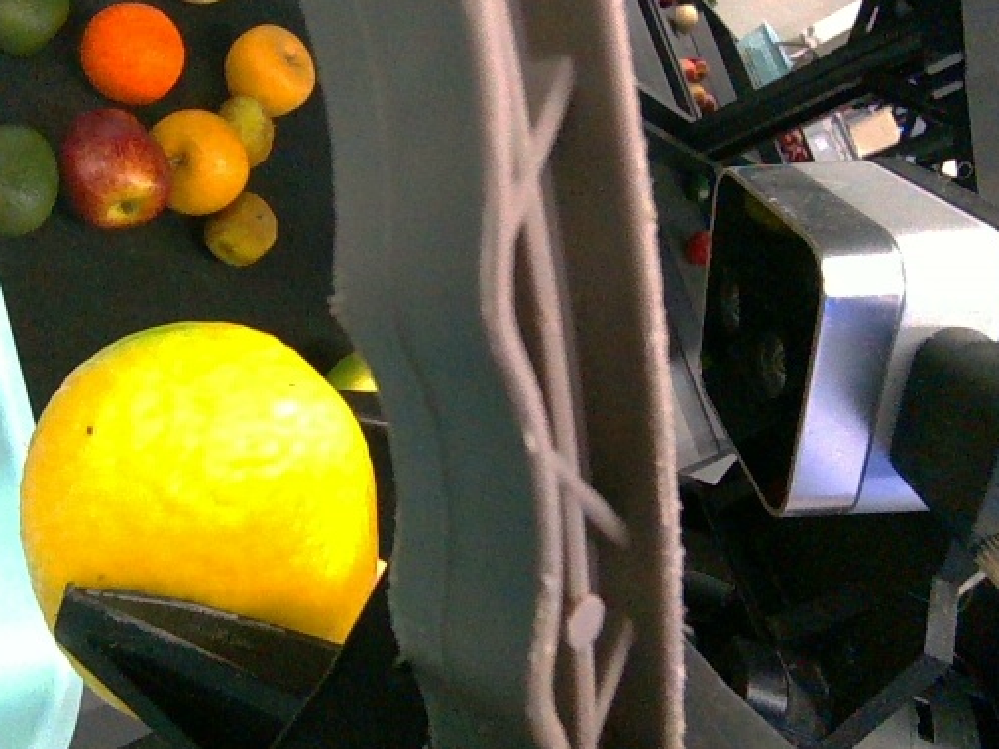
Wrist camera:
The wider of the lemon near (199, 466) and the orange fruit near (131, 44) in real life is the orange fruit.
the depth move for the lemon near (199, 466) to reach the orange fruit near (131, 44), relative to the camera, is farther
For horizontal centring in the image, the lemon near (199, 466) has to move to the right.
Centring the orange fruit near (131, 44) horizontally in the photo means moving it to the right.
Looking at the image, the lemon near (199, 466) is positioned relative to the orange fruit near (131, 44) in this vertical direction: down.
